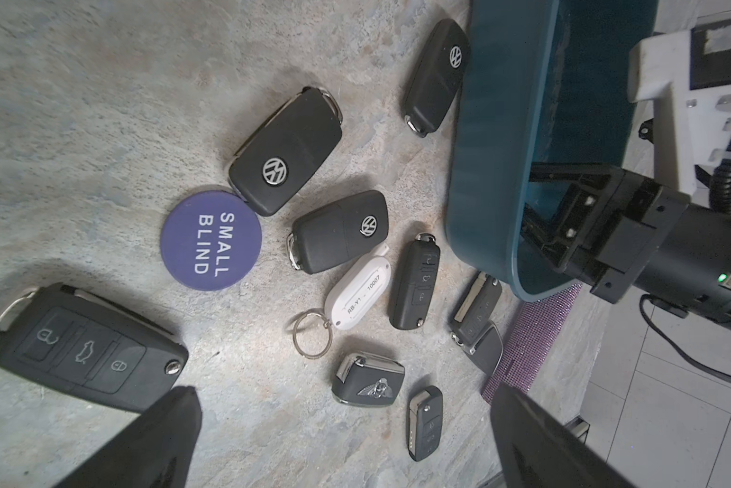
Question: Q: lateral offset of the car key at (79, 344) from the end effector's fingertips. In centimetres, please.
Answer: The horizontal offset in the image from the tool tip to the car key at (79, 344) is 10.3 centimetres to the left.

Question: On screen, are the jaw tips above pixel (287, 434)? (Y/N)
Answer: Y.

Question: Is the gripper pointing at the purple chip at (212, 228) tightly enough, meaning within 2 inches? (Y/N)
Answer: N

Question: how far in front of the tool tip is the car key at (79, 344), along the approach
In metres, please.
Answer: The gripper's remaining advance to be level with the car key at (79, 344) is 0.026 metres.

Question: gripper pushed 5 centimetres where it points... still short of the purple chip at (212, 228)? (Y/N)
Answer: Y

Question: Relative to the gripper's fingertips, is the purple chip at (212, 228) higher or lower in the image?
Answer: In the image, the purple chip at (212, 228) appears higher than the gripper's fingertips.

